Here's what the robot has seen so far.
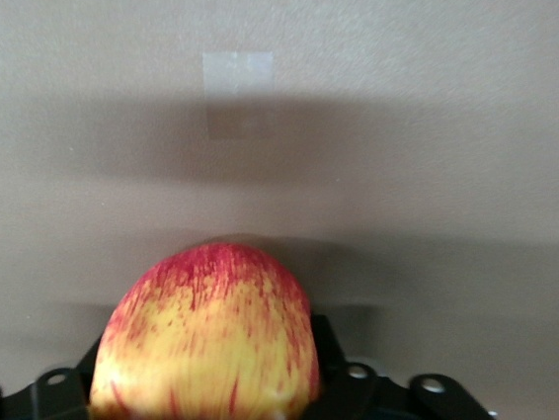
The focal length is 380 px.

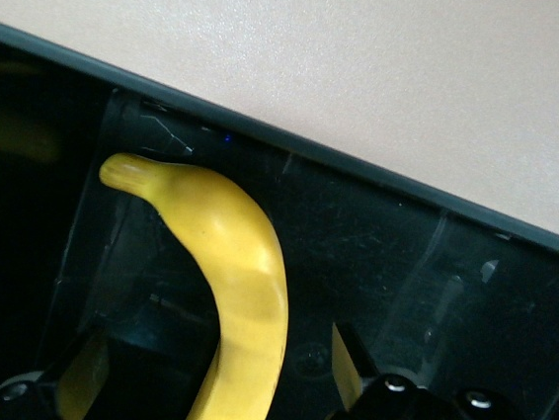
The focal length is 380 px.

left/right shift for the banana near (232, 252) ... 5 millimetres right
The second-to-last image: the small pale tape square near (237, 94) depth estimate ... 131 millimetres
